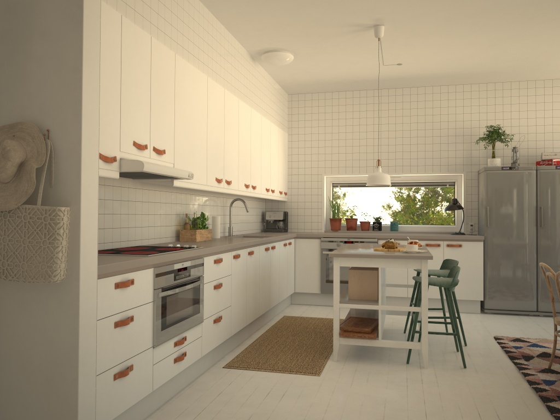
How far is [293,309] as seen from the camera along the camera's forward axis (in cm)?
603

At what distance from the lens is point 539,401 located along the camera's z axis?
305 cm

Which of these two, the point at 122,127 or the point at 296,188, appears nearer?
the point at 122,127

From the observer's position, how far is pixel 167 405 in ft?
9.71

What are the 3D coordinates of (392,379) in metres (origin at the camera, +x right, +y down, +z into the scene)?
(0.80, 1.23, 3.45)

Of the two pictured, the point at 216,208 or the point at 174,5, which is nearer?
the point at 174,5

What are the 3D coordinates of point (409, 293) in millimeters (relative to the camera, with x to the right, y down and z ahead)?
(1592, 1073, 5944)

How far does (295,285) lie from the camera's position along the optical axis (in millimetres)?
6297

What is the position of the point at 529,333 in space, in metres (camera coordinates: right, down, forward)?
(2.48, 1.27, 4.82)

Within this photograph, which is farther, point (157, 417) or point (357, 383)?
point (357, 383)

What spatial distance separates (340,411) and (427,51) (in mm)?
3810

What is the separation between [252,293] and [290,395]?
150 cm

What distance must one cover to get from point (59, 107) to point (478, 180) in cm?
543

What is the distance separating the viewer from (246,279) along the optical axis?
436 cm

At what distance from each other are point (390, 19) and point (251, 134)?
1833mm

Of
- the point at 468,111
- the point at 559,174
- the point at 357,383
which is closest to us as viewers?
the point at 357,383

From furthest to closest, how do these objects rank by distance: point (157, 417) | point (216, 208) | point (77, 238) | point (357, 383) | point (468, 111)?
point (468, 111) > point (216, 208) > point (357, 383) > point (157, 417) > point (77, 238)

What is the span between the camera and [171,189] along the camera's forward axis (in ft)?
13.7

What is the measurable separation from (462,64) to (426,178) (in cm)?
163

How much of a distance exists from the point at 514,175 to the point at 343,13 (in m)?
3.01

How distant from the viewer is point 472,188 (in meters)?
6.32

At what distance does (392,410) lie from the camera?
2904mm

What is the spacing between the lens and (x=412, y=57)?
529 cm
